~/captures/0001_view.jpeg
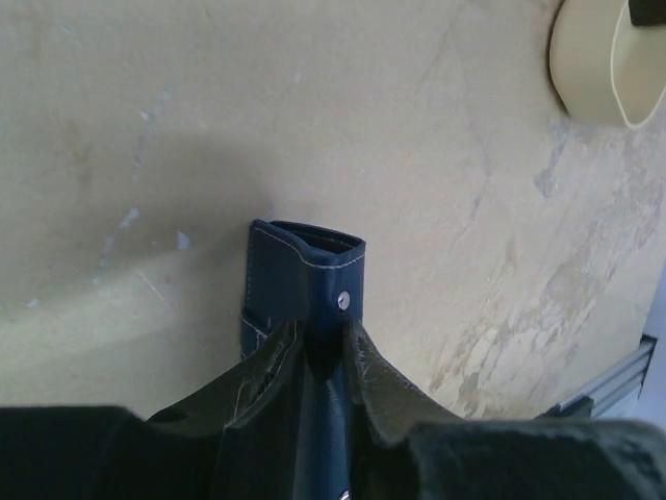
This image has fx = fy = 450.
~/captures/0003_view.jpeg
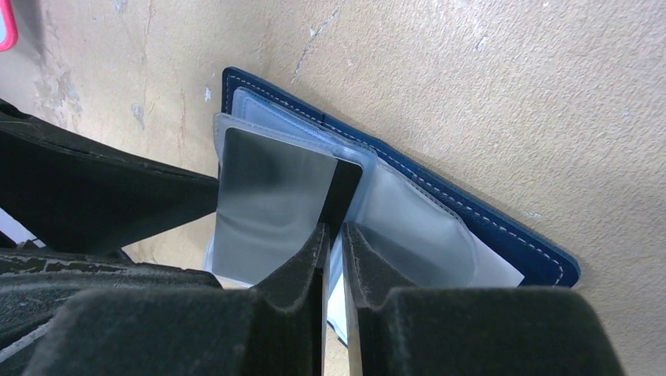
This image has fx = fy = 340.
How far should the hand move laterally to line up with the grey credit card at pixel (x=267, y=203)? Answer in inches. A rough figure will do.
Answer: 1 to the left
